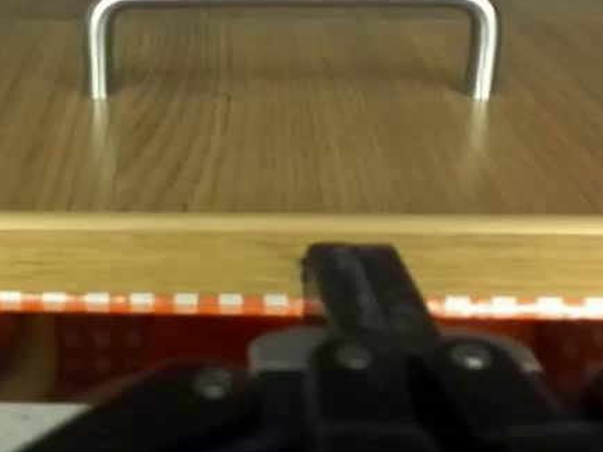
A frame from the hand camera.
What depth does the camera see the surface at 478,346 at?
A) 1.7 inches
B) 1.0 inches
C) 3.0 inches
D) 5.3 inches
D
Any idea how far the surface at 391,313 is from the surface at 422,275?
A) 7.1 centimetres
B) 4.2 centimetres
A
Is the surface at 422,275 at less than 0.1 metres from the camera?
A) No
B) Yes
A
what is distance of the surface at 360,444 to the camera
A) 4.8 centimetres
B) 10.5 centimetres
B
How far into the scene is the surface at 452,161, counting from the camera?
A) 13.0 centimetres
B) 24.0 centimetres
B
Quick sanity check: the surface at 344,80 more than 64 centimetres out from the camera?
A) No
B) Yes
A
